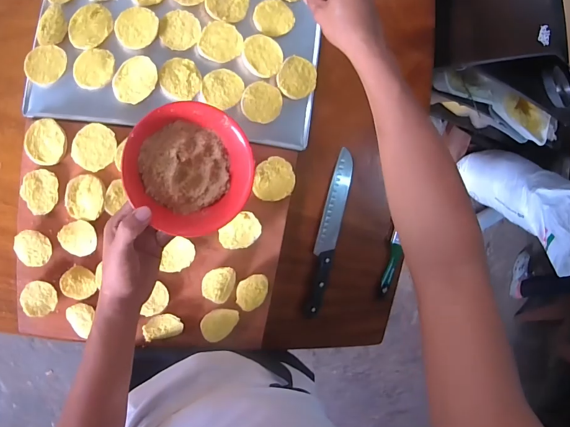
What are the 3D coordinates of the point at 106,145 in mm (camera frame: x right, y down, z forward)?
(-246, -97, 486)

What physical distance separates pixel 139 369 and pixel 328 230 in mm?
393

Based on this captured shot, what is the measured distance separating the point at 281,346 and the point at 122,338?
15.17 inches

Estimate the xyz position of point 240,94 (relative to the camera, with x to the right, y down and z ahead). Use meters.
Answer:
(-0.065, -0.181, 0.560)

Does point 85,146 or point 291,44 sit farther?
point 291,44

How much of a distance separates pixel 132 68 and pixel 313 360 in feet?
4.744

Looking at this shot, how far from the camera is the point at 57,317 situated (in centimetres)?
50.4

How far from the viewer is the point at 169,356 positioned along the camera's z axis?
1.790ft

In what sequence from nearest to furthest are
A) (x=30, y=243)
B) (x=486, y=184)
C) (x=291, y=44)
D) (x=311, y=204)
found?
(x=30, y=243)
(x=291, y=44)
(x=311, y=204)
(x=486, y=184)

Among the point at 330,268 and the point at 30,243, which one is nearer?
the point at 30,243

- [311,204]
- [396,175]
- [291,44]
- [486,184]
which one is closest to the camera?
[396,175]

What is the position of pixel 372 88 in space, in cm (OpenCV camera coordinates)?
(9.5, -13.1, 38.3)

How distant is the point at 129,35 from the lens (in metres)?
0.477

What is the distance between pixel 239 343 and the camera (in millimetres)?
611

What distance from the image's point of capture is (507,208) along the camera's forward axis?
4.873 ft

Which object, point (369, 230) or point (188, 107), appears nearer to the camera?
point (188, 107)

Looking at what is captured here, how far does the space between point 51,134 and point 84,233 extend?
152mm

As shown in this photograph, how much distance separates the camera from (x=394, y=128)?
37.8cm

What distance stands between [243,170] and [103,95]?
0.263 m

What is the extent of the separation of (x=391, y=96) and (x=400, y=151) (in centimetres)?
5.7

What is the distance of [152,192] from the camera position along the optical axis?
401 millimetres

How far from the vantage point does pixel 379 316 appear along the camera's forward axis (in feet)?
2.510

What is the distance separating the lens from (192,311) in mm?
582
